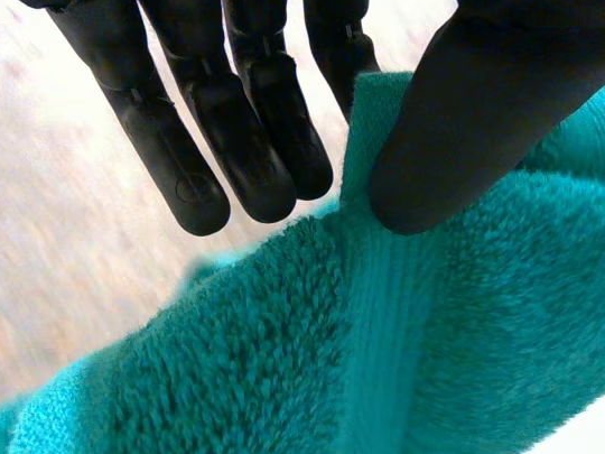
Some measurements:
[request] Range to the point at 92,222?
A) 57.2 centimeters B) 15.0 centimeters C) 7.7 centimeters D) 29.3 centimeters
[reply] A
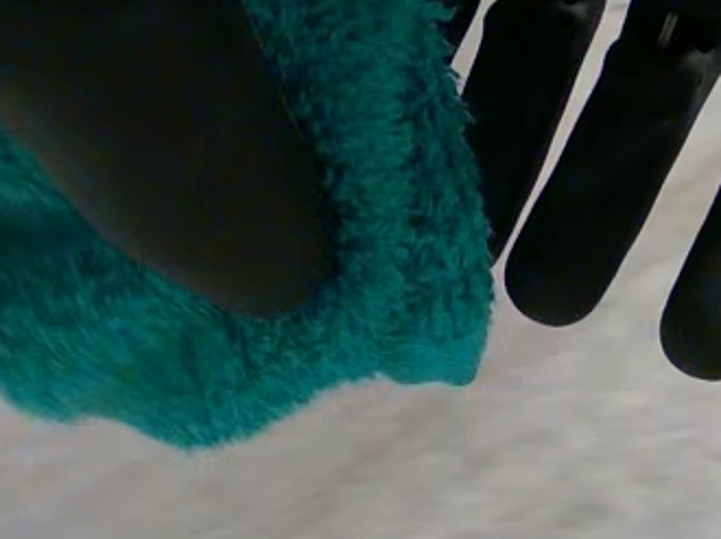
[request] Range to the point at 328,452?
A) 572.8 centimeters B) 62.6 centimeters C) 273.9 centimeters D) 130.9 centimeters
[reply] B
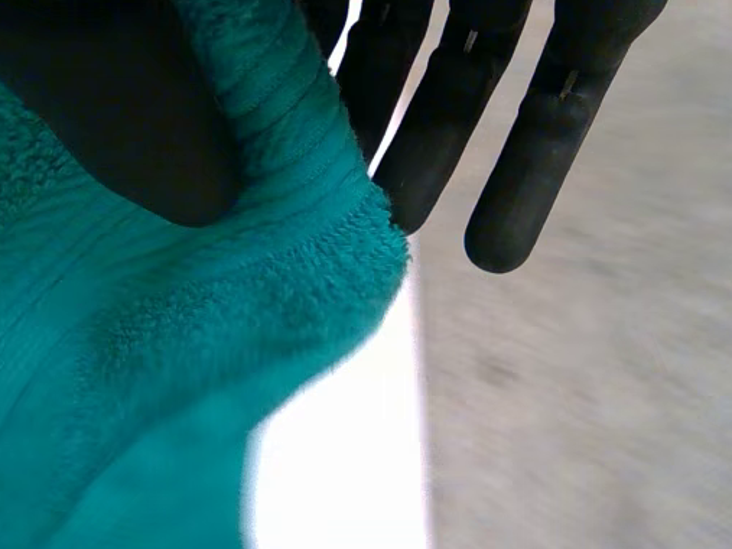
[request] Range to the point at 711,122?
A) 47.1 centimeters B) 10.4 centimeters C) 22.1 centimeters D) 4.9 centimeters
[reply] A
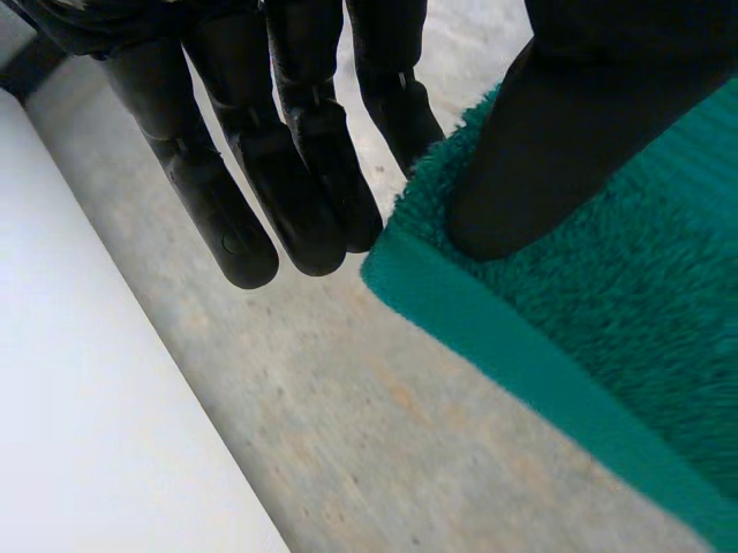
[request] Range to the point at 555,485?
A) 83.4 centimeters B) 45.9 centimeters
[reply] B
